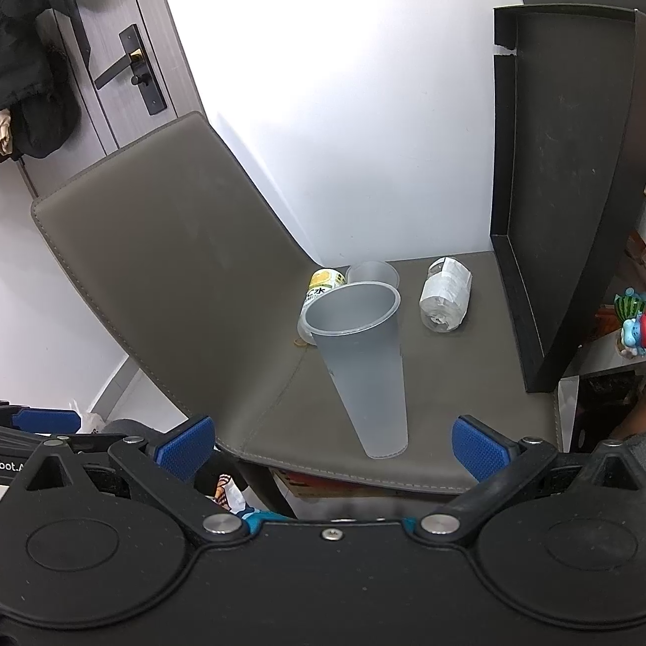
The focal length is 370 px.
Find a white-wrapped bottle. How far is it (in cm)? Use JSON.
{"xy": [445, 293], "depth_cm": 47.8}
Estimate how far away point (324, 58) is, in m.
0.47
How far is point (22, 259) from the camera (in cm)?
76.5
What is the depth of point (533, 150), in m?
0.41
